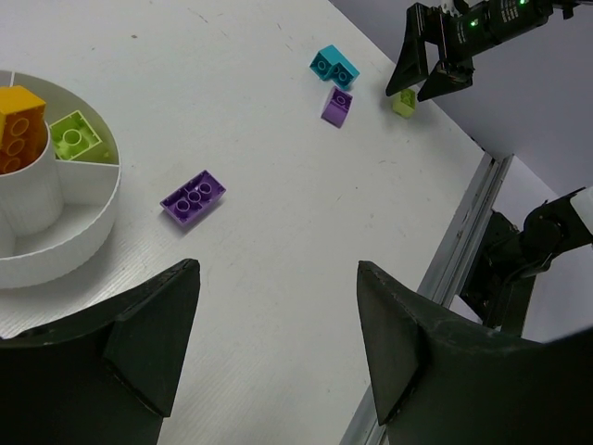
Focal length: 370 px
Relative to my fingers, the small purple brick located at (188, 203) is on my left.
Taken left-right from the claw, the orange-yellow brick located at (21, 107) is located 16 cm to the left.
In the pointing direction, the distance still to close between the jaws and the orange-yellow brick located at (21, 107) is 11 cm.
